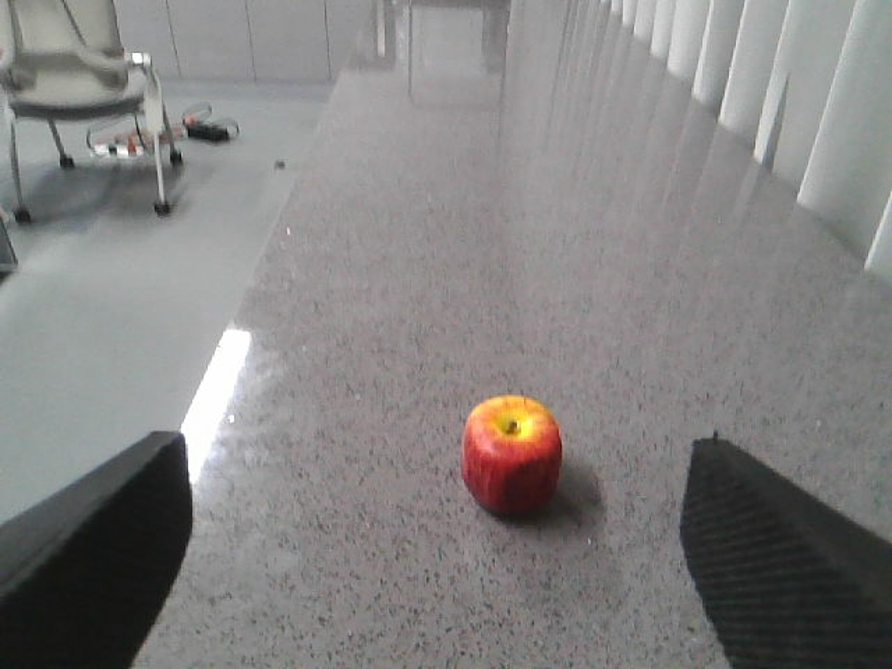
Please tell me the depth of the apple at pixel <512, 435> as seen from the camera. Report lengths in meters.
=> 0.44 meters
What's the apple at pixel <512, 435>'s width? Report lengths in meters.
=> 0.06 meters
